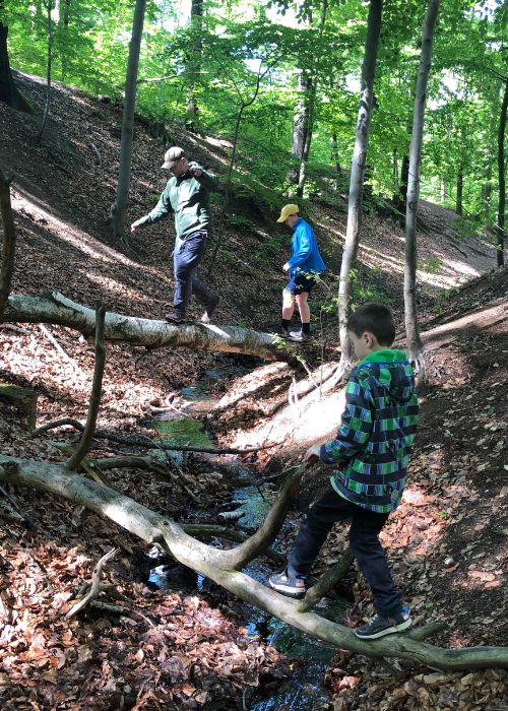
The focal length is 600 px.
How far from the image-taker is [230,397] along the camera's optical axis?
8.89 meters

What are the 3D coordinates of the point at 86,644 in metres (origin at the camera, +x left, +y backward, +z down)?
(1.00, -3.57, 1.73)

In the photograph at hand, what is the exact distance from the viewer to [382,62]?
10227mm

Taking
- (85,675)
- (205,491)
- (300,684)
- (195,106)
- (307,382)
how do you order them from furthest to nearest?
1. (195,106)
2. (307,382)
3. (205,491)
4. (300,684)
5. (85,675)

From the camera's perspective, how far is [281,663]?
13.5 feet

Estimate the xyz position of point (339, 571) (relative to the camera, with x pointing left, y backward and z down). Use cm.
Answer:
(-48, -337, 122)

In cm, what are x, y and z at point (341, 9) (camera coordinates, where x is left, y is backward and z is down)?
(-296, -2012, -1165)

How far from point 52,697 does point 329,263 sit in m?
16.8

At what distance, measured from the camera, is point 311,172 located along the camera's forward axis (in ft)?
61.0

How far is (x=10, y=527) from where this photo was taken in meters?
4.11

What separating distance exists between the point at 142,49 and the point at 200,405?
80.5ft

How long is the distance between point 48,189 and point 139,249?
2.44 m

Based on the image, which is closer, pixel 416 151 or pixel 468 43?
pixel 416 151

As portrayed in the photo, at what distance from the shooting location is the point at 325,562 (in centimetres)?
520

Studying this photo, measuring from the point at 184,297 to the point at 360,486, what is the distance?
5.24 m

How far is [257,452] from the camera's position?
302 inches

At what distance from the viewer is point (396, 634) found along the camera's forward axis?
3.35m

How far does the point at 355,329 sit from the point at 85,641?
8.08ft

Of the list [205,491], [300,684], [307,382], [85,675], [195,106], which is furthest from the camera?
[195,106]

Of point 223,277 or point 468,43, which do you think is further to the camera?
point 223,277

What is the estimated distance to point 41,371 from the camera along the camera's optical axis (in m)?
7.99

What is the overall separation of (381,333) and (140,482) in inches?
139

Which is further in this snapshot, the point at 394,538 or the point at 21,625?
the point at 394,538
